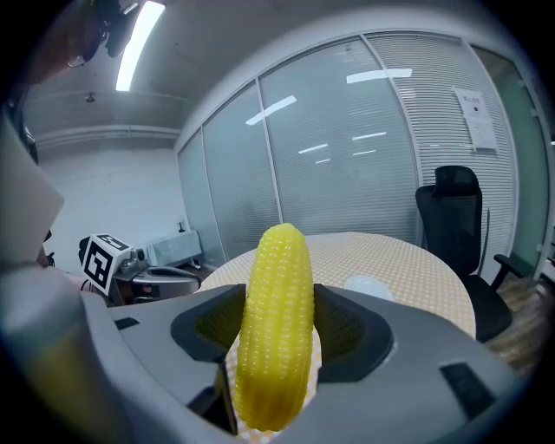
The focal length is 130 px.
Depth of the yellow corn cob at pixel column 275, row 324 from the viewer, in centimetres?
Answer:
Around 7.7 cm
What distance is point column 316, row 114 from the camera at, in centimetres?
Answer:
Around 81.3 cm
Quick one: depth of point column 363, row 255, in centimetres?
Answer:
Around 50.2 cm
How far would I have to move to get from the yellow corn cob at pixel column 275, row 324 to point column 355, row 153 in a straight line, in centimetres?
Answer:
Around 101.8 cm
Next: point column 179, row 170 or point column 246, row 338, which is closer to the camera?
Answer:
Point column 246, row 338
